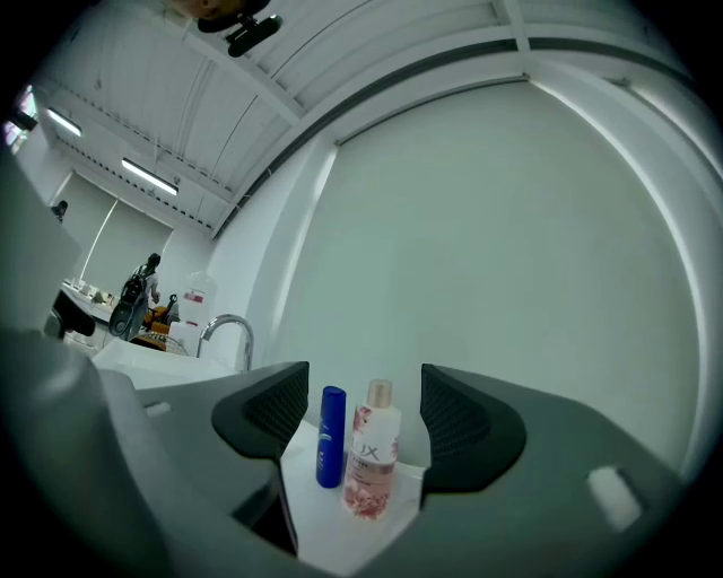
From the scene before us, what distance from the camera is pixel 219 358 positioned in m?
0.678

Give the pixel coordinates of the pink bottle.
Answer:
(371, 454)

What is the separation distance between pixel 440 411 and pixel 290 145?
2.143 m

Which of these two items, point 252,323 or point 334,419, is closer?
point 334,419

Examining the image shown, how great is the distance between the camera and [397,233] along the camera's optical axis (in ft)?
1.765

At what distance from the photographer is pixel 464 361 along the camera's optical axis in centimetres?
31.1

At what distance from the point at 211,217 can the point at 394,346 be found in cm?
437.9

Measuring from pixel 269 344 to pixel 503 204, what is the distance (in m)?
0.999

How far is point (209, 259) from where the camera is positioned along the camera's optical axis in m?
3.124

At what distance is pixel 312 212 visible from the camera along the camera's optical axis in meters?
0.946

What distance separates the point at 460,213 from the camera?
1.427 ft

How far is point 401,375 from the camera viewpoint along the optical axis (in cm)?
37.4

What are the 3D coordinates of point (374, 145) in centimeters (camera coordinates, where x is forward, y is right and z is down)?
(88.6, 7.3, -85.5)

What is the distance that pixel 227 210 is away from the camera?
2333mm

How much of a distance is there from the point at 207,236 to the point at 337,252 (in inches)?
174.70

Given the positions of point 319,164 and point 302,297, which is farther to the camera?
point 319,164

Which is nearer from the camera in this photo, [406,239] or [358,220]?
[406,239]

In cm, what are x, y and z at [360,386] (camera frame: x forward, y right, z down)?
(41.5, -0.4, 27.8)

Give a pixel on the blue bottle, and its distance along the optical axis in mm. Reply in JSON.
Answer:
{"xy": [330, 437], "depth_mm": 201}
